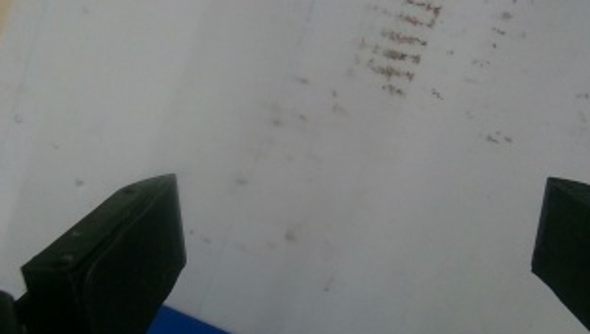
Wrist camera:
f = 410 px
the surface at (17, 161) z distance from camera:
0.306 metres
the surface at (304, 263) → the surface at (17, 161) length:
0.220 metres
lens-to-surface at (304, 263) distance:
0.276 metres
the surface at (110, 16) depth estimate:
0.286 metres
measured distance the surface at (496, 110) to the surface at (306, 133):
0.121 metres
